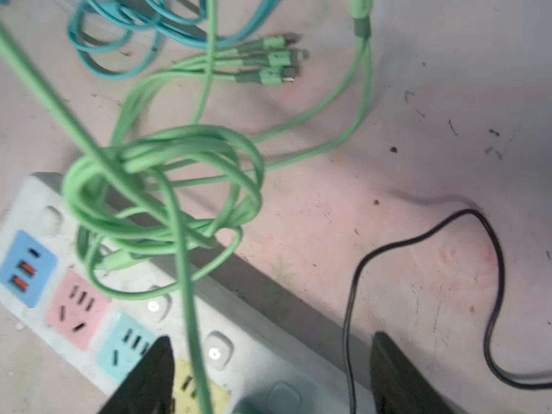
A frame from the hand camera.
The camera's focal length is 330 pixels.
### Along the approach vector, what's the offset from the TCP to the white power strip?
A) 30.8 centimeters
B) 8.8 centimeters
C) 4.7 centimeters
D) 16.5 centimeters
C

### Is the white power strip within 5 centimeters of the gripper's line of approach?
A) No
B) Yes
A

